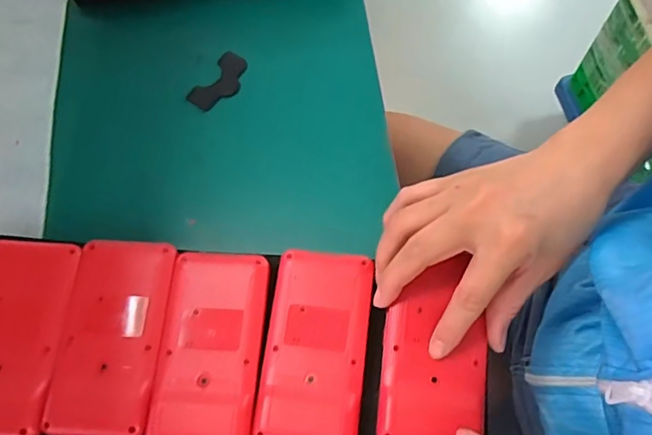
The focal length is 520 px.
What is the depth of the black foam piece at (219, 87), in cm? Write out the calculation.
Edges: (244, 58), (198, 109)
Actual size ≈ 5.6 cm
Apparent size = sqrt((244 - 198)^2 + (109 - 58)^2) = 69 px
Depth = focal length * actual size / apparent size = 520 * 5.6 / 69 = 42.2 cm
